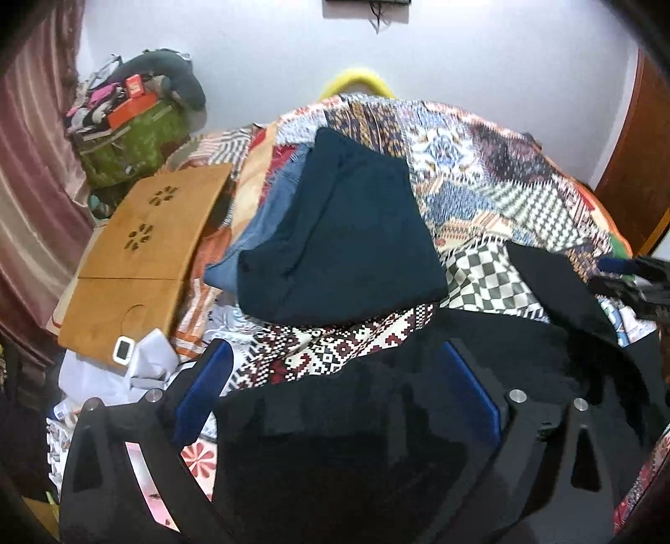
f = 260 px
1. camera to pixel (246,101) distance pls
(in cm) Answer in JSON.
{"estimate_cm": 113.9}
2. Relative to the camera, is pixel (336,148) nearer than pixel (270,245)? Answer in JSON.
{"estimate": false}
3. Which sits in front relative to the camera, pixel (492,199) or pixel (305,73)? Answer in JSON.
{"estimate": "pixel (492,199)"}
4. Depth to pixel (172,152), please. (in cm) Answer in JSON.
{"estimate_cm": 75.3}
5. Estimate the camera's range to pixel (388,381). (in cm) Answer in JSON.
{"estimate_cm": 17.6}
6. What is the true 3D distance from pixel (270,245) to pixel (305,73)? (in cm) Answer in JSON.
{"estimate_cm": 121.1}
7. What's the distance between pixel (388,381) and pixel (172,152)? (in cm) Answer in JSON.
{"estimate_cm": 101.7}
